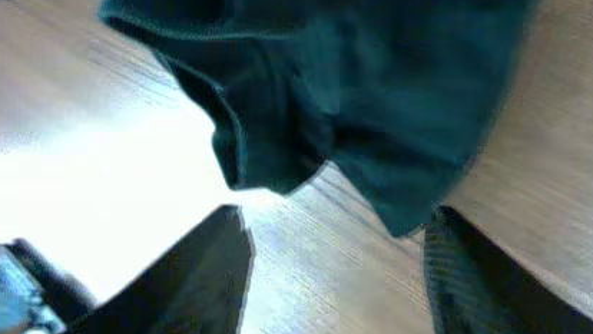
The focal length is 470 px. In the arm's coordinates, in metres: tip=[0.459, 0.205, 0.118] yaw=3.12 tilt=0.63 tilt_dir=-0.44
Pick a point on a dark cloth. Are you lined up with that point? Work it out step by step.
Dark cloth: at (328, 20)
Going straight down, the gripper lands at: (501, 148)
Offset right in the picture: about -0.057 m
Offset up in the picture: about 0.054 m
Picture right, in the arm's axes = (cos(yaw), sin(yaw)) = (cos(3.12), sin(3.12)) = (-1.000, 0.022)
Picture up, in the arm's axes = (-sin(yaw), cos(yaw)) = (-0.022, -1.000)
Move = offset right * picture right + offset up * picture up = -0.057 * (-1.000, 0.022) + 0.054 * (-0.022, -1.000) = (0.056, -0.055) m
Goal = tip + move = (0.459, 0.205) + (0.056, -0.055) = (0.515, 0.150) m
Distance to move = sqrt(0.056^2 + (-0.055)^2) = 0.078 m
Lined up (within 0.02 m)? 0.078 >= 0.02, so no
